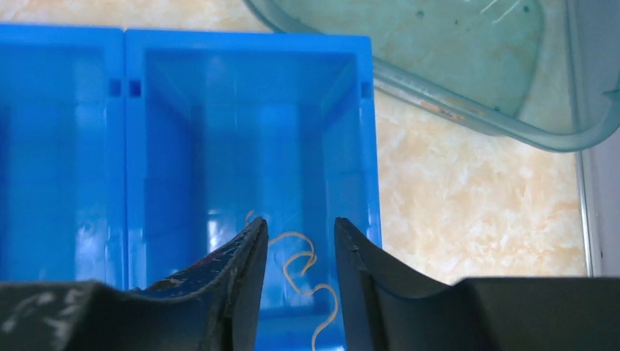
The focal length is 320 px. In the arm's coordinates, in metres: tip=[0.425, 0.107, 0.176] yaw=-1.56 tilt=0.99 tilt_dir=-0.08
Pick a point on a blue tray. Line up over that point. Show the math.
Blue tray: pixel (237, 135)
Where the gripper would land: (281, 218)
Error right in the image ≈ -0.042 m
Error up in the image ≈ 0.077 m
Image right, in the arm's axes = (cos(yaw), sin(yaw)) = (cos(-1.56), sin(-1.56)) = (0.011, -1.000)
Image up, in the arm's axes = (-sin(yaw), cos(yaw)) = (1.000, 0.011)
Move = error right * image right + error up * image up = -0.042 * (0.011, -1.000) + 0.077 * (1.000, 0.011) = (0.077, 0.043) m
Goal = tip + move = (0.425, 0.107) + (0.077, 0.043) = (0.502, 0.150) m
Length of the move = sqrt(0.077^2 + 0.043^2) = 0.088 m
Lined up to begin with (within 0.02 m)? 0.088 >= 0.02, so no
